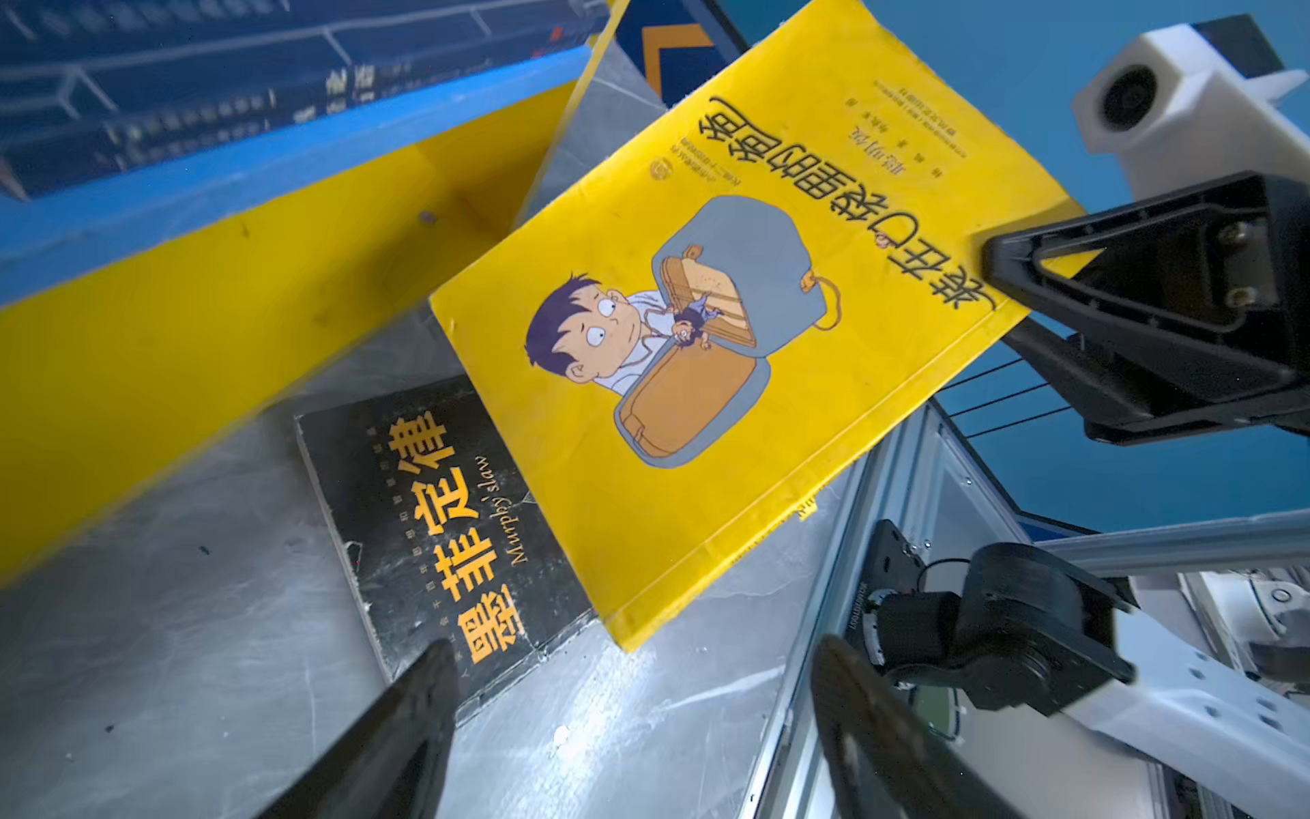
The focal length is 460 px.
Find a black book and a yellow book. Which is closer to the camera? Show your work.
Black book: at (452, 555), depth ≈ 22.6 cm
Yellow book: at (734, 305), depth ≈ 15.9 cm
Comparison: 15.9 < 22.6
Closer to the camera: yellow book
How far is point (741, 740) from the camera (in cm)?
29.2
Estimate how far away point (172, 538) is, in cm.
18.6
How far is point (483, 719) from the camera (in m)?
0.224
